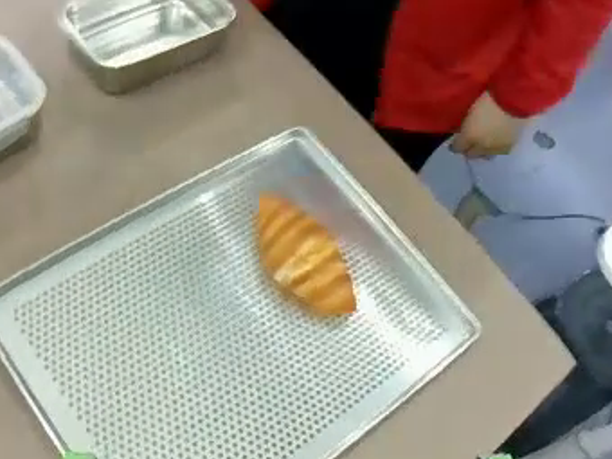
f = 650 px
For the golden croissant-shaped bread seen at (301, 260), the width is 71 millimeters.
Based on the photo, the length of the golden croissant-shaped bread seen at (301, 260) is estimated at 135 millimeters.
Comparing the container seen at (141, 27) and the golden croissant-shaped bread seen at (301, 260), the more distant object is the container.
